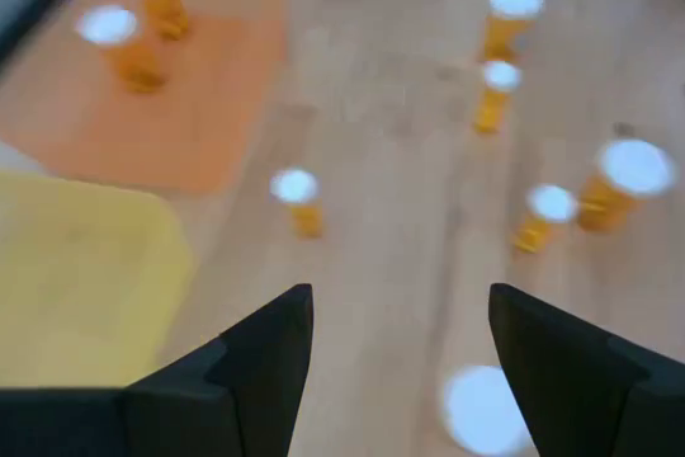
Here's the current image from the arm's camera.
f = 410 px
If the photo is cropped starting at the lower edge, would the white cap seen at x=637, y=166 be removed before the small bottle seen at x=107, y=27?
yes
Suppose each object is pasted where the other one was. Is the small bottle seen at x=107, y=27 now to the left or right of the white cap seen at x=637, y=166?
right
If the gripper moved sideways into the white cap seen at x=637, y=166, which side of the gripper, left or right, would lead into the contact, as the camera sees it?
right
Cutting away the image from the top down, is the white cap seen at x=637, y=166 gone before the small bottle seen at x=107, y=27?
no
